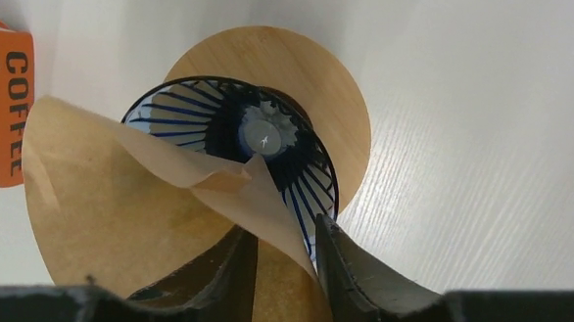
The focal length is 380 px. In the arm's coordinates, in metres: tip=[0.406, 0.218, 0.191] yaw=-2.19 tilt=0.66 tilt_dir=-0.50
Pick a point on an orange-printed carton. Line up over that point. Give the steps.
Orange-printed carton: at (2, 51)
Where the gripper would land: (285, 221)
Gap right in the image ≈ -0.223 m
Gap up in the image ≈ 0.080 m
Image right, in the arm's axes = (cos(yaw), sin(yaw)) = (cos(-2.19), sin(-2.19)) = (-0.580, -0.814)
Image up, in the arm's axes = (-sin(yaw), cos(yaw)) = (0.814, -0.580)
Move = gap right × image right + gap up × image up = -0.223 × (-0.580, -0.814) + 0.080 × (0.814, -0.580) = (0.194, 0.135) m
Target = tip + move = (0.406, 0.218) + (0.194, 0.135) = (0.600, 0.353) m
Length of the move = √(0.194² + 0.135²) = 0.236 m
Lined up before moving (within 0.02 m)? 0.236 ≥ 0.02, so no
